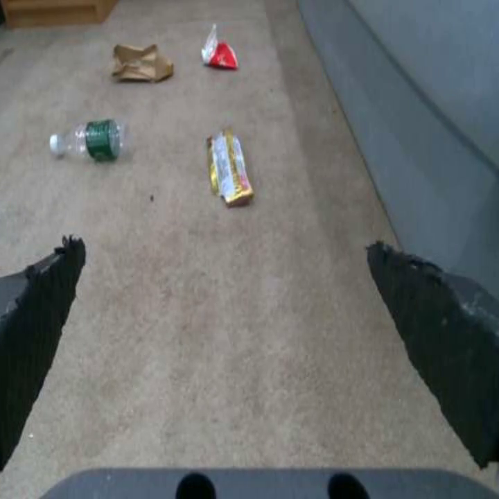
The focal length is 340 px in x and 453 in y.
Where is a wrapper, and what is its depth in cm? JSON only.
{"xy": [229, 170], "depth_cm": 66.2}
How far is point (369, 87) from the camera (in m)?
0.65
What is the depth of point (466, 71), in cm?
35.8
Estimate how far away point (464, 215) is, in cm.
39.7
